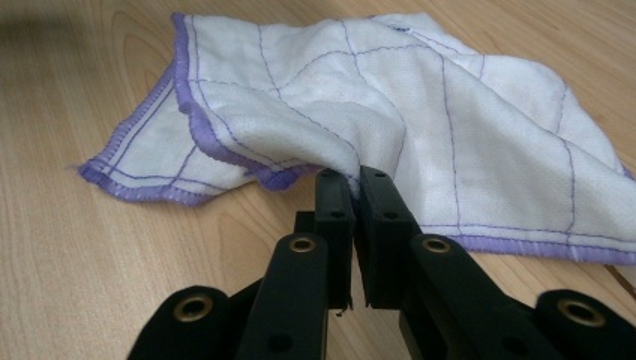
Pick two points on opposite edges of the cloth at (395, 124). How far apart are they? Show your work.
Actual size ~ 23.9 cm
Edge pixels: (153, 89), (615, 156)
Size in the image = sqrt((615 - 153)**2 + (156 - 89)**2) = 467 px
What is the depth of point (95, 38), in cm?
20.5
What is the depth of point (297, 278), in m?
0.061
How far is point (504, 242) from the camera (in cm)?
13.6
